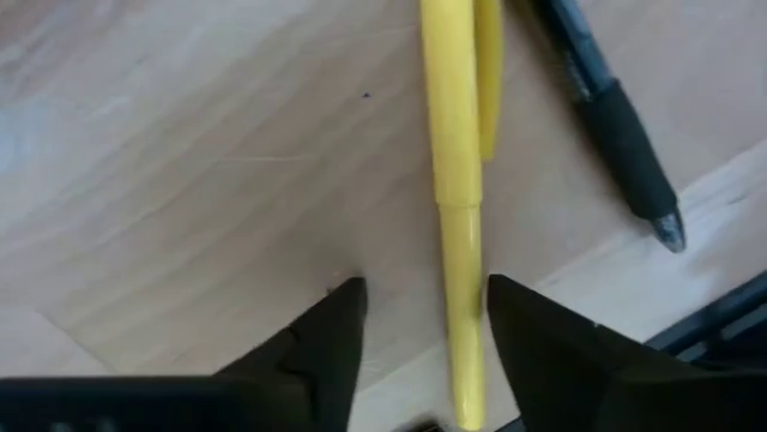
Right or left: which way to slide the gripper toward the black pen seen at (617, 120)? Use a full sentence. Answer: From the hand's current position, the black pen seen at (617, 120) is to the right.
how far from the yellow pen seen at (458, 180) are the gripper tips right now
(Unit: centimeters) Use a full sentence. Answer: Measured from the fingertips, the yellow pen seen at (458, 180) is 4.1 centimeters away.
